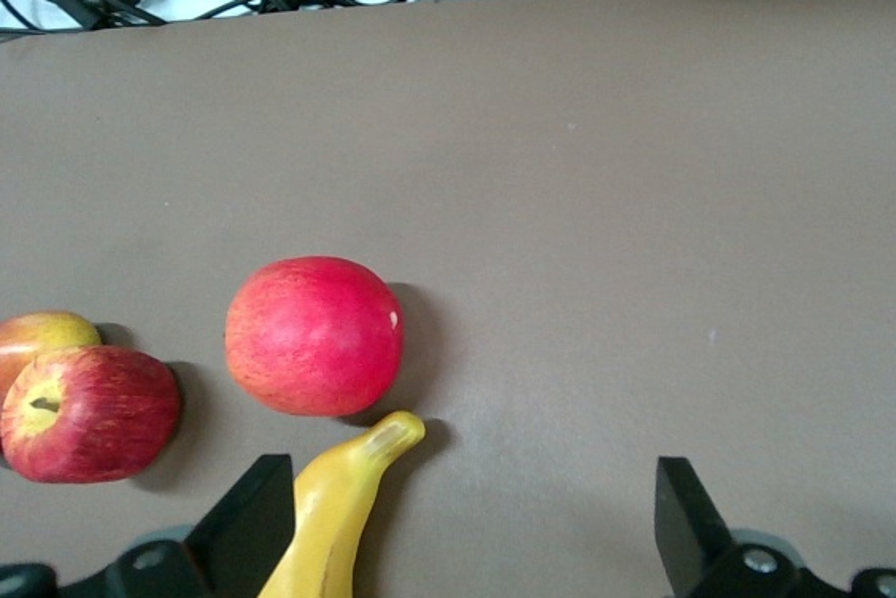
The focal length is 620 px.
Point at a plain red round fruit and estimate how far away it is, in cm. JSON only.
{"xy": [312, 322], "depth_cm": 25.2}
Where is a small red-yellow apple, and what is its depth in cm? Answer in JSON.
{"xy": [89, 414], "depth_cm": 28.5}
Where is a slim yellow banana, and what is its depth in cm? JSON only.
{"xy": [305, 597], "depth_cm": 24.8}
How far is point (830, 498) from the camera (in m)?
0.228
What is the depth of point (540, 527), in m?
0.259
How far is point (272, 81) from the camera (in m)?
0.402
